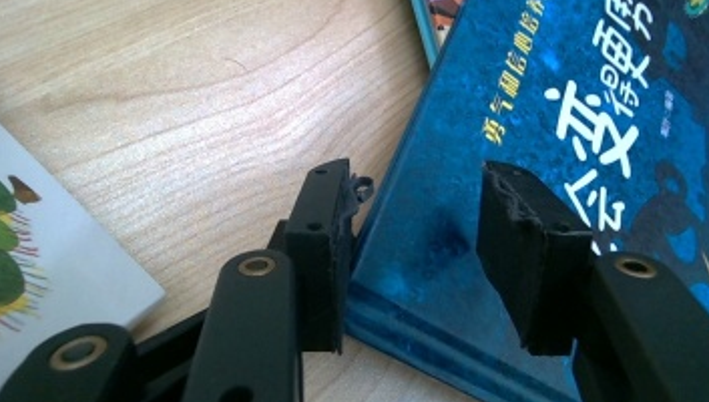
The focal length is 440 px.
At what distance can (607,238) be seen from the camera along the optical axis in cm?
13.0

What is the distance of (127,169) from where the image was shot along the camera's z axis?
0.11 m

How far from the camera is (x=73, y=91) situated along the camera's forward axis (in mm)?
110

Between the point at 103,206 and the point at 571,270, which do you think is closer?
the point at 571,270

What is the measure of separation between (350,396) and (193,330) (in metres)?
0.06

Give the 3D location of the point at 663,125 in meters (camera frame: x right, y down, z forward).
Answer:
(0.116, -0.028, 0.156)

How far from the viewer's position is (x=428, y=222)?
10.8 centimetres

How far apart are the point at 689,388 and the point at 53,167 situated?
126 mm

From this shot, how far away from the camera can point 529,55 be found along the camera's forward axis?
13.6cm

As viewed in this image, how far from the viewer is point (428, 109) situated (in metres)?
0.12

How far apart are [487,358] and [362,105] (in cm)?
8.4

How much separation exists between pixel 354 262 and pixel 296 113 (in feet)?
0.18

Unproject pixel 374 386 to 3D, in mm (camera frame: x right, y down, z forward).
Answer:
(6, 52, 122)

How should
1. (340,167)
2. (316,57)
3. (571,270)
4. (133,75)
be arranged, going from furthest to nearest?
(316,57) → (133,75) → (340,167) → (571,270)

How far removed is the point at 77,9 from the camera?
115 mm

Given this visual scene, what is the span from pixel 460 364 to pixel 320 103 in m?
0.08

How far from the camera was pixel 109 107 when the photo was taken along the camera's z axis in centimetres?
11.2

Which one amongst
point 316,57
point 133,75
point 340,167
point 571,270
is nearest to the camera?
point 571,270

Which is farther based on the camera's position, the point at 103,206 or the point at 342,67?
the point at 342,67

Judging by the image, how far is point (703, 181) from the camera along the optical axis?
0.519 feet

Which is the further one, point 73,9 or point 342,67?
point 342,67

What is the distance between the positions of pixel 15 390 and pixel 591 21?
18.4 centimetres

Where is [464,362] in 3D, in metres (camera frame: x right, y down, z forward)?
(0.026, 0.038, 0.103)
